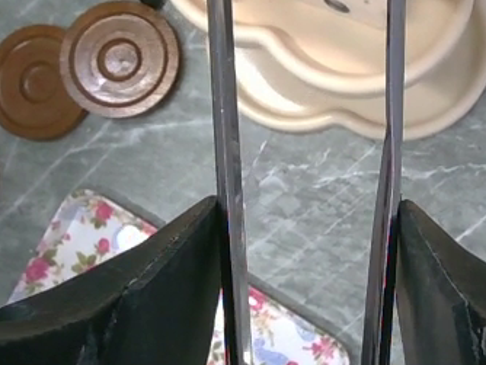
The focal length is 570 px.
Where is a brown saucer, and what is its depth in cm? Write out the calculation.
Location: (121, 54)
Endpoints: (60, 59), (179, 59)
Apparent size = 179 - 60 = 119 px
True size ≈ 11.3 cm
Depth = focal length * true size / apparent size = 570 * 11.3 / 119 = 54.1 cm
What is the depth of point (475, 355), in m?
0.066
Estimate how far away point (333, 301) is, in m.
0.494
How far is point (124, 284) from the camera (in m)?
0.089
